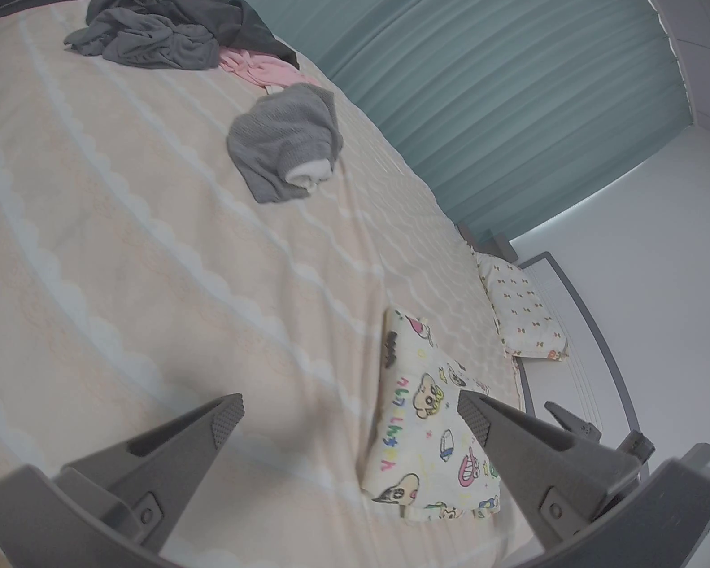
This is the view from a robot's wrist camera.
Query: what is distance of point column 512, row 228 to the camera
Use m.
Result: About 1.571 metres.
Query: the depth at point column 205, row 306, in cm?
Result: It's about 13.8 centimetres away.
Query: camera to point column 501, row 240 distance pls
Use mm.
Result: Roughly 1563 millimetres.
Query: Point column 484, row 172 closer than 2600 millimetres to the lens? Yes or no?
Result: Yes
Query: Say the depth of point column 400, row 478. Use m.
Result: That's 0.151 metres.
